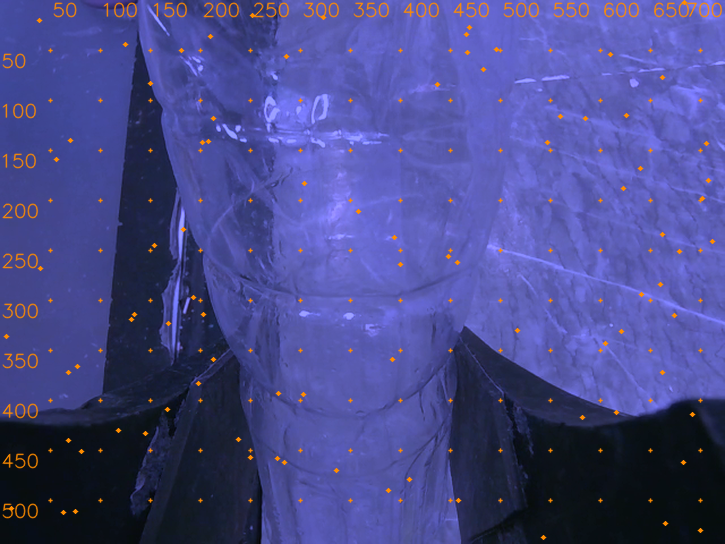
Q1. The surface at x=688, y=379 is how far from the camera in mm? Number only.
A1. 259

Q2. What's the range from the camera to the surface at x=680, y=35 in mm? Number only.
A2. 301

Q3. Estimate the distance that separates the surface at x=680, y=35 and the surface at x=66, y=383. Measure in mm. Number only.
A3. 491

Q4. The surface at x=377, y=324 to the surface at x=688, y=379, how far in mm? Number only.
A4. 260

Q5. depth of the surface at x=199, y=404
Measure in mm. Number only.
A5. 85

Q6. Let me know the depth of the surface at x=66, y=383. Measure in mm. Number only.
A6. 312

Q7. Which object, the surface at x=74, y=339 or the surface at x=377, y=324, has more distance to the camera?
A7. surface at x=74, y=339

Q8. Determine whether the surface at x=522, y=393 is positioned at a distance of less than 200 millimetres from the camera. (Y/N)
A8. Y.

